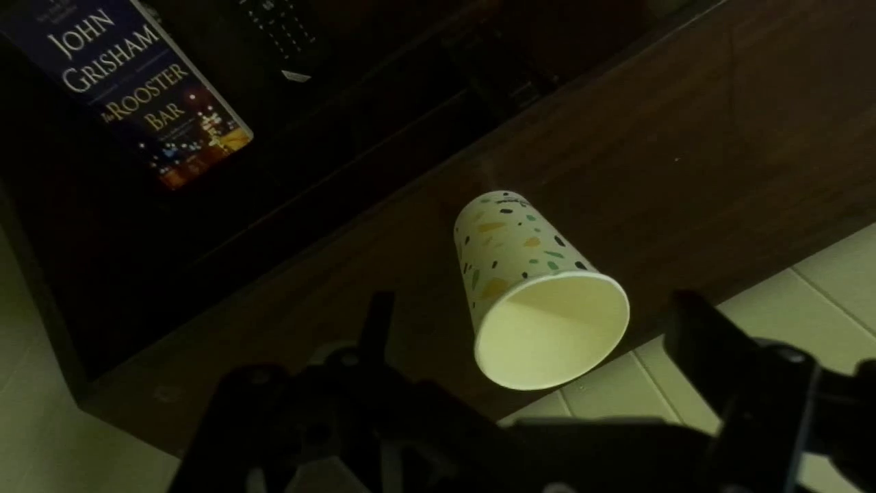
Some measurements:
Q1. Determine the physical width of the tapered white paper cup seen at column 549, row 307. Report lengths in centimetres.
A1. 7.7 centimetres.

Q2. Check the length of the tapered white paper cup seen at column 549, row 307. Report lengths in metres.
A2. 0.114 metres.

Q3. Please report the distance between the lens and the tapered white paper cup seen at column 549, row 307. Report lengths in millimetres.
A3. 323 millimetres.

